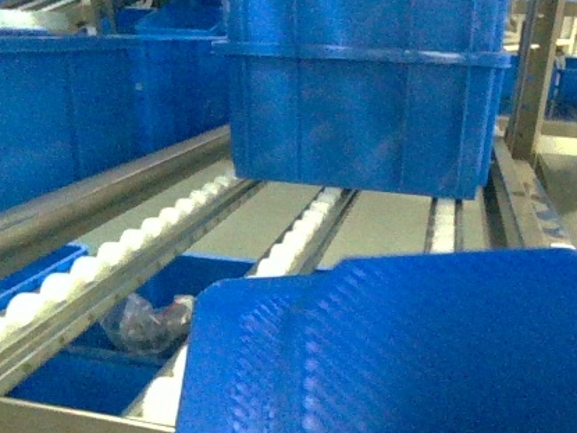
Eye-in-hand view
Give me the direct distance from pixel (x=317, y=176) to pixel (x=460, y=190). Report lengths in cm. About 17.9 cm
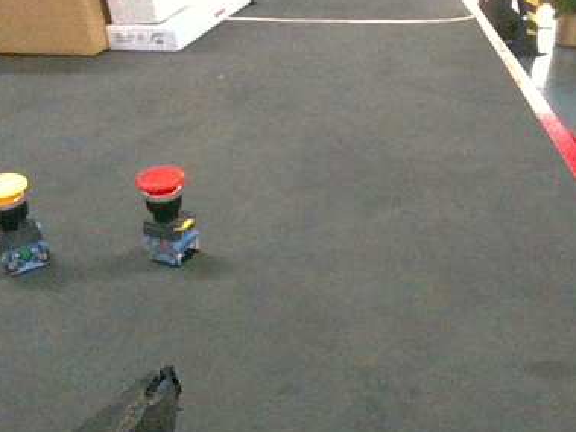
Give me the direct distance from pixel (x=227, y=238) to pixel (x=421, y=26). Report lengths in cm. About 97.0 cm
